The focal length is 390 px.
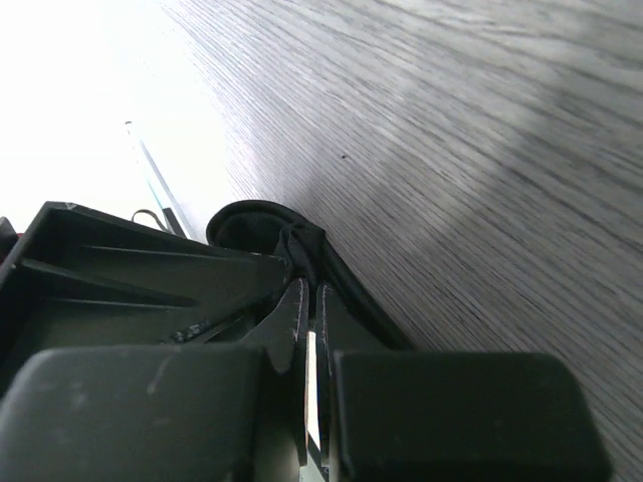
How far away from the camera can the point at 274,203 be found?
6.35 inches

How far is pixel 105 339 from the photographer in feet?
0.371

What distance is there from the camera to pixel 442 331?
0.105 metres

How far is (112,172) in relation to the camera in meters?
0.670

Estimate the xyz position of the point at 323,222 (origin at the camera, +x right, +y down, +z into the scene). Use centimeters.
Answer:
(0.0, -0.7, 14.4)

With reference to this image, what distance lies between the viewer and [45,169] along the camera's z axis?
61.3 cm

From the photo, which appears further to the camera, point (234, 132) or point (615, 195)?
point (234, 132)

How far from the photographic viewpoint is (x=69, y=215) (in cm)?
12.6

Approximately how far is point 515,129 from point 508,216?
1.6 cm

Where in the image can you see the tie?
[301, 246]

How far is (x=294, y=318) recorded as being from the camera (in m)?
0.101

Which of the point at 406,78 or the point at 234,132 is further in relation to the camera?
the point at 234,132

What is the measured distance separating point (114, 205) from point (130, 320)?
68.6 cm

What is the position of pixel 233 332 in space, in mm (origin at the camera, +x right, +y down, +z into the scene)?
(-30, 31, 133)

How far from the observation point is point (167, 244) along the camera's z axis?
0.449ft

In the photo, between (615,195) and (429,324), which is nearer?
(615,195)

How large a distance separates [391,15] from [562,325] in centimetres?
7.1

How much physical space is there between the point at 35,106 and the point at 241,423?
0.678 metres
